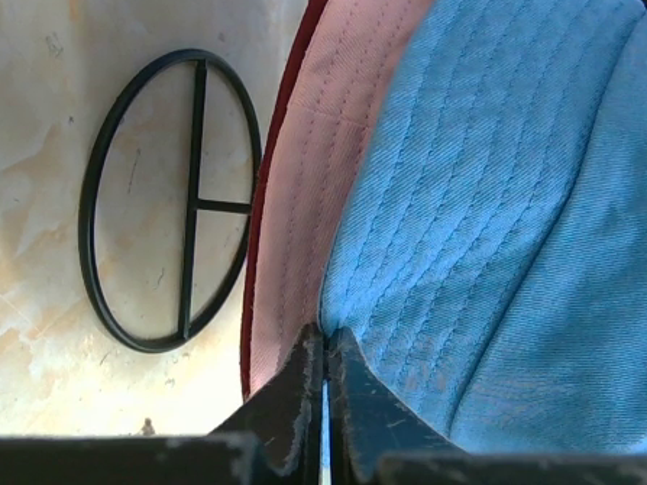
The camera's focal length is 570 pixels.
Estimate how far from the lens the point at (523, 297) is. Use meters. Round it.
0.17
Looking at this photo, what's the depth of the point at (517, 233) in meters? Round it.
0.17
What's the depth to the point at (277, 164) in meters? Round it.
0.16
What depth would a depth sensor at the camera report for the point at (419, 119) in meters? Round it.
0.15
